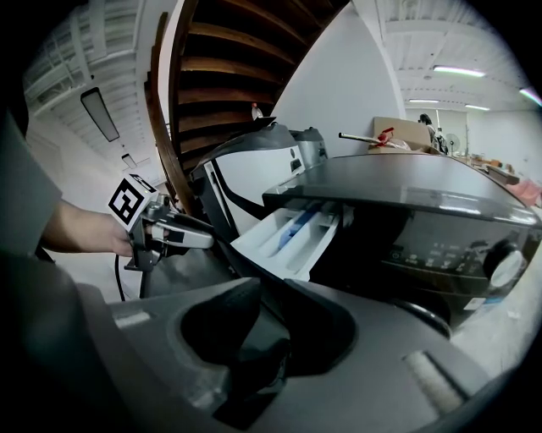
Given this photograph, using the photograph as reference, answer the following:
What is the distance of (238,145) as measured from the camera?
0.51 m

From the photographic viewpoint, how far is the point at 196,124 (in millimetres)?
1023

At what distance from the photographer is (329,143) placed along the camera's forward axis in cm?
135.2

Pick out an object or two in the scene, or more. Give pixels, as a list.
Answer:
- drawer (291, 237)

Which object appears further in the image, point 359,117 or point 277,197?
point 359,117

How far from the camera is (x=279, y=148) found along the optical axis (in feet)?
1.80

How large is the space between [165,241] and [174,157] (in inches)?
58.20

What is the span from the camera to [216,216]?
79.9 centimetres

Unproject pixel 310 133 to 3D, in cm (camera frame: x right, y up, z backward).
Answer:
(36.6, 76.0, -102.5)

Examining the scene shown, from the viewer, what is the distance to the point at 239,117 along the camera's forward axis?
1326mm

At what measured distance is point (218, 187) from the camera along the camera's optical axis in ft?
2.16

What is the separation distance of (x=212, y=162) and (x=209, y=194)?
8.14 inches

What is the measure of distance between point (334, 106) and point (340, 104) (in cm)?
6.4

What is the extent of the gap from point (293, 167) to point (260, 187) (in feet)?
0.75

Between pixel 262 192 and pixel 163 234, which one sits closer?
pixel 163 234

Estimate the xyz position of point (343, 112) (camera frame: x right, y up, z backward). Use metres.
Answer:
(0.798, 1.140, -1.054)

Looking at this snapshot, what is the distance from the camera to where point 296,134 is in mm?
1020

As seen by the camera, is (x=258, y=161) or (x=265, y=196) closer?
(x=265, y=196)
